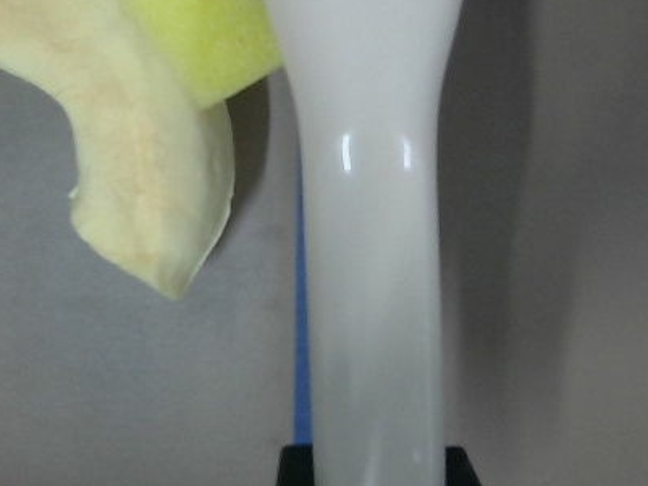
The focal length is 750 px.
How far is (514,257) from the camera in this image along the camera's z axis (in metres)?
0.191

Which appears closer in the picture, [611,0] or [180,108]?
[180,108]

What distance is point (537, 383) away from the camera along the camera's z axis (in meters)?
0.203

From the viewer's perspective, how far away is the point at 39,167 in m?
0.190

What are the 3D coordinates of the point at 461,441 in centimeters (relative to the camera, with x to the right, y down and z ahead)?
(3.8, 5.5, 21.1)

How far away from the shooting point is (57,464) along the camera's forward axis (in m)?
0.223

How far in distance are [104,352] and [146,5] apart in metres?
0.107

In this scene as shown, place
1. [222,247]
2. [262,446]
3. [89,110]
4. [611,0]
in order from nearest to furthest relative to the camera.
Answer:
[89,110], [611,0], [222,247], [262,446]

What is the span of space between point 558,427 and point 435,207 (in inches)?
4.42

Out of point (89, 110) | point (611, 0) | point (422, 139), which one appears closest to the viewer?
point (422, 139)

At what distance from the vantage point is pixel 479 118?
0.587 ft

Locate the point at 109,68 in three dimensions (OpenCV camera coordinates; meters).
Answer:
(-0.041, -0.033, 0.142)

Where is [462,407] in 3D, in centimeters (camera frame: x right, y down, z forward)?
(3.8, 4.5, 20.7)

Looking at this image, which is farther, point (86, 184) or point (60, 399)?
point (60, 399)

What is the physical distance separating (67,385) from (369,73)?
0.143 m

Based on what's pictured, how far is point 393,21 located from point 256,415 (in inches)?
5.21

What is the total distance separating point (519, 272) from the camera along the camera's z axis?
0.192 meters

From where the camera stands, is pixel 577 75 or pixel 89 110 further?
pixel 577 75

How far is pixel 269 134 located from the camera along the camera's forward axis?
0.601 feet

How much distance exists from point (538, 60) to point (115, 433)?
0.153 m

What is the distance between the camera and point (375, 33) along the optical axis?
11.3cm

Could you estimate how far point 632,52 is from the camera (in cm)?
17.2
